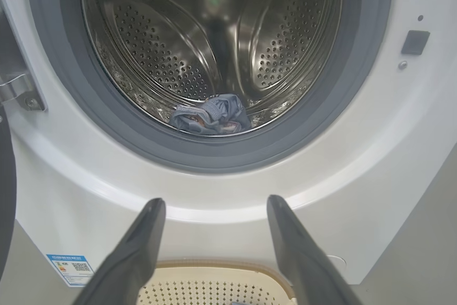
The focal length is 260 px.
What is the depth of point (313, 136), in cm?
30.8
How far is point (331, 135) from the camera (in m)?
0.31
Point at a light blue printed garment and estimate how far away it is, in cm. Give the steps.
Location: (215, 118)
Endpoints: (169, 123), (245, 110)
Span in the image = √((245 − 169)² + (123 − 110)²) = 77 px
Real span ≈ 12.1 cm
Depth = focal length × real span ÷ span in the image = 260 × 12.1 ÷ 77 = 40.9 cm
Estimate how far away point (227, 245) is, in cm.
40.7
